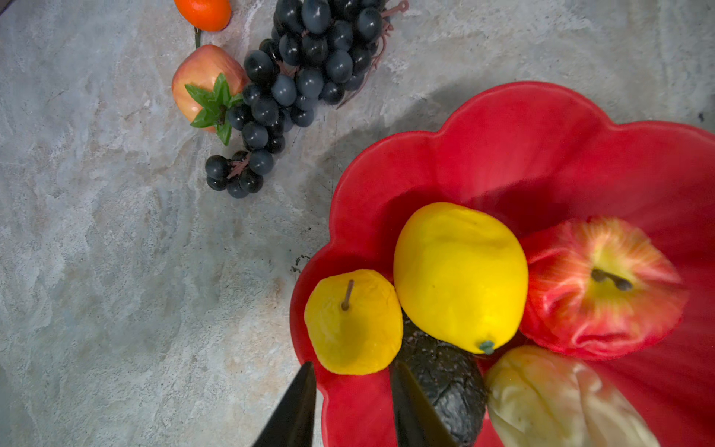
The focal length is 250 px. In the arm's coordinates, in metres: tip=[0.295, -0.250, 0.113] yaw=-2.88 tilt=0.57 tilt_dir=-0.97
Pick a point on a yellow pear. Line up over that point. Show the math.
Yellow pear: at (353, 324)
Where the gripper would land: (363, 345)
Offset right in the image ~ -0.005 m
Offset up in the image ~ 0.010 m
Image right, in the arm's axes = (cos(yaw), sin(yaw)) = (cos(-2.88), sin(-2.88)) = (-0.966, -0.259)
Image up, in the arm's axes = (-sin(yaw), cos(yaw)) = (0.259, -0.966)
Move = offset right * image right + offset up * image up = -0.005 * (-0.966, -0.259) + 0.010 * (0.259, -0.966) = (0.007, -0.008) m
Goal = tip + move = (0.295, -0.250) + (0.007, -0.008) = (0.302, -0.258) m
Length of the move = sqrt(0.007**2 + (-0.008)**2) = 0.011 m
Already lined up (within 0.02 m)? 0.011 < 0.02, so yes
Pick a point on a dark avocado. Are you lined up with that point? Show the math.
Dark avocado: at (445, 382)
Where the gripper would land: (363, 345)
Offset right in the image ~ 0.041 m
Offset up in the image ~ -0.023 m
Image right, in the arm's axes = (cos(yaw), sin(yaw)) = (cos(-2.88), sin(-2.88)) = (-0.966, -0.259)
Image up, in the arm's axes = (-sin(yaw), cos(yaw)) = (0.259, -0.966)
Move = offset right * image right + offset up * image up = 0.041 * (-0.966, -0.259) + (-0.023) * (0.259, -0.966) = (-0.046, 0.012) m
Goal = tip + move = (0.295, -0.250) + (-0.046, 0.012) = (0.249, -0.238) m
Length of the move = sqrt((-0.046)**2 + 0.012**2) = 0.048 m
Lined up (within 0.02 m)? 0.048 >= 0.02, so no
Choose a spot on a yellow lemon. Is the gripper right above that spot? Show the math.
Yellow lemon: at (460, 275)
Where the gripper would land: (363, 345)
Offset right in the image ~ 0.045 m
Offset up in the image ~ 0.032 m
Image right, in the arm's axes = (cos(yaw), sin(yaw)) = (cos(-2.88), sin(-2.88)) = (-0.966, -0.259)
Image up, in the arm's axes = (-sin(yaw), cos(yaw)) = (0.259, -0.966)
Move = offset right * image right + offset up * image up = 0.045 * (-0.966, -0.259) + 0.032 * (0.259, -0.966) = (-0.035, -0.043) m
Goal = tip + move = (0.295, -0.250) + (-0.035, -0.043) = (0.260, -0.293) m
Length of the move = sqrt((-0.035)**2 + (-0.043)**2) = 0.055 m
Lined up (within 0.02 m)? 0.055 >= 0.02, so no
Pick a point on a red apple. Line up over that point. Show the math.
Red apple: at (599, 286)
Where the gripper would land: (363, 345)
Offset right in the image ~ 0.105 m
Offset up in the image ~ 0.028 m
Image right, in the arm's axes = (cos(yaw), sin(yaw)) = (cos(-2.88), sin(-2.88)) = (-0.966, -0.259)
Image up, in the arm's axes = (-sin(yaw), cos(yaw)) = (0.259, -0.966)
Move = offset right * image right + offset up * image up = 0.105 * (-0.966, -0.259) + 0.028 * (0.259, -0.966) = (-0.094, -0.054) m
Goal = tip + move = (0.295, -0.250) + (-0.094, -0.054) = (0.201, -0.304) m
Length of the move = sqrt((-0.094)**2 + (-0.054)**2) = 0.108 m
Already lined up (within 0.02 m)? 0.108 >= 0.02, so no
